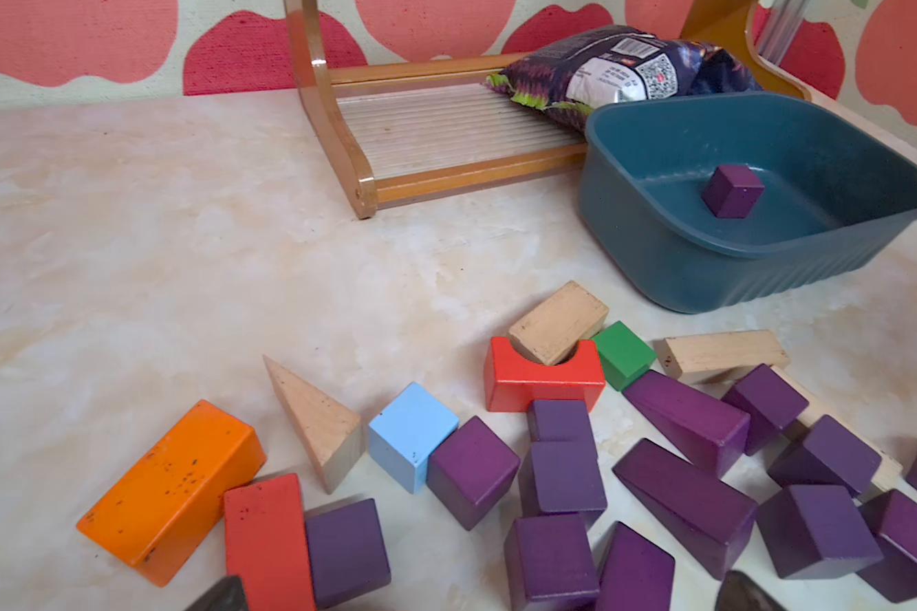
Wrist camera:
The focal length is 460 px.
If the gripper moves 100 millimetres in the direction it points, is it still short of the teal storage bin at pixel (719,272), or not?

Yes

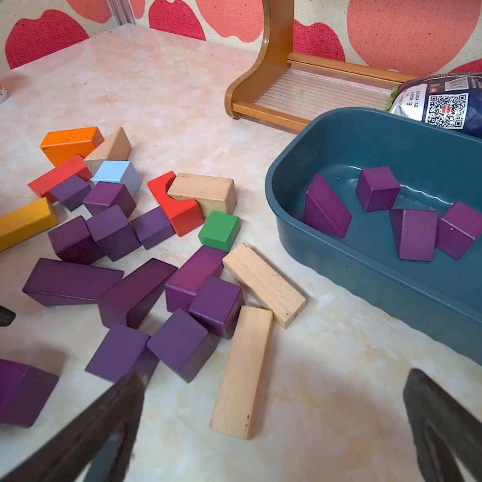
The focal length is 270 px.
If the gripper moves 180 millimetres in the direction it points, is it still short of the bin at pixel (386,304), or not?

No

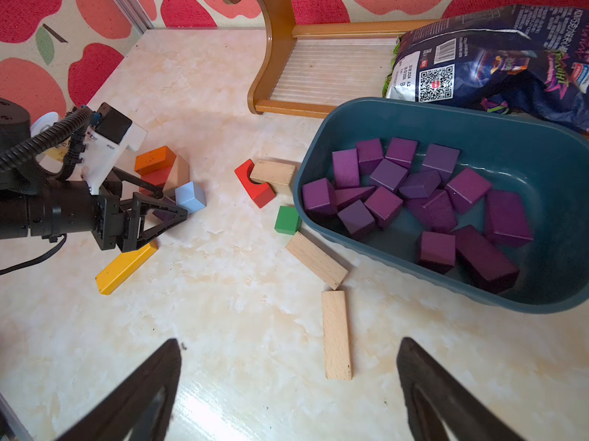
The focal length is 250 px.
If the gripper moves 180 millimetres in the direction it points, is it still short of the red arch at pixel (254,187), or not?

Yes

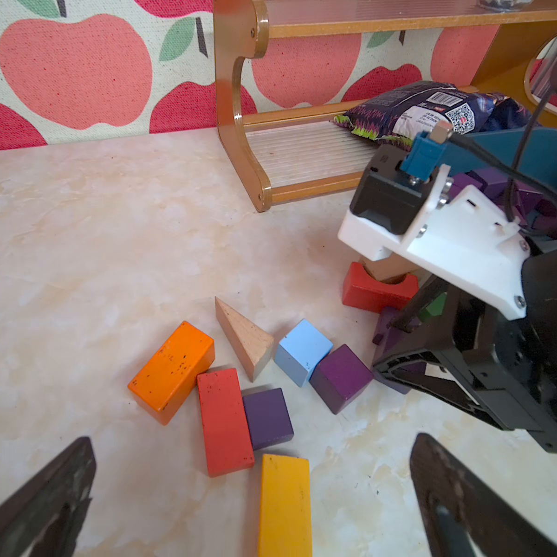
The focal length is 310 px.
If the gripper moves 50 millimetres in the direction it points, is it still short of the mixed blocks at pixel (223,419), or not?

Yes

